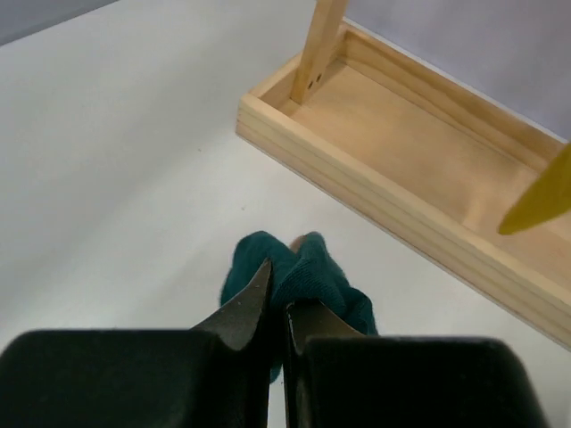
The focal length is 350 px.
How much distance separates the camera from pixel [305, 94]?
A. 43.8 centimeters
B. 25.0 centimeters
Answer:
A
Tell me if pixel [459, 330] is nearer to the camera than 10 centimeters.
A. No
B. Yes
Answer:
A
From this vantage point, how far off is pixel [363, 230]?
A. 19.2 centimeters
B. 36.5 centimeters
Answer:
B
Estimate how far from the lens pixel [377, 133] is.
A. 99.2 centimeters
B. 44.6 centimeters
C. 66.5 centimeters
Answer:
B
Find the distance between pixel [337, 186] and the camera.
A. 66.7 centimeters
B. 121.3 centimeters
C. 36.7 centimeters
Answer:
C
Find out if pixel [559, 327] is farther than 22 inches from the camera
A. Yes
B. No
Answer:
B
